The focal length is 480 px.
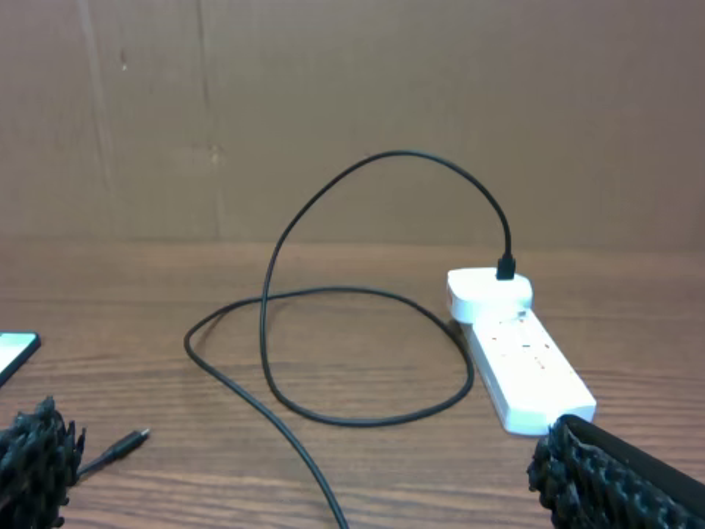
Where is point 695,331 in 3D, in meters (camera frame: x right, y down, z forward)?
(0.314, 0.061, 0.457)

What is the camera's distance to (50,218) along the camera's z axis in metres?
0.624

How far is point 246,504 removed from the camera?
0.283 meters

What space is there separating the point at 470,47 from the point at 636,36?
17.0 cm

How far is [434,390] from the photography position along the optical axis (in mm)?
378

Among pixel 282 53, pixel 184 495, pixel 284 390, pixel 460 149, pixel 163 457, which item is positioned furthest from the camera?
pixel 460 149

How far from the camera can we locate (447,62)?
1.751 feet

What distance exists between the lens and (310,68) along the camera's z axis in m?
0.538

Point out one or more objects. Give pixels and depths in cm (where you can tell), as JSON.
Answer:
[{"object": "socket", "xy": [522, 353], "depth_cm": 38.2}, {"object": "cable", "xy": [276, 250]}, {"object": "brown cardboard wall", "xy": [323, 119], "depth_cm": 56.3}]

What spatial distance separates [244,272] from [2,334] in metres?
0.245

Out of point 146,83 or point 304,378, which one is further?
point 146,83

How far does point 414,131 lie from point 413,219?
11.0cm

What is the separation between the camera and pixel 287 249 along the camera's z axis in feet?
1.994

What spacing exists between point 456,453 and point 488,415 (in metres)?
0.048

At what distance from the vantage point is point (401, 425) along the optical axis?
13.53 inches

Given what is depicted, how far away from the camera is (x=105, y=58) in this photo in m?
0.536

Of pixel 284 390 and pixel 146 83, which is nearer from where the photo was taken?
pixel 284 390

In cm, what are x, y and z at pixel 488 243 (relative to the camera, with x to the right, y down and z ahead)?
(17.3, -2.7, 62.6)
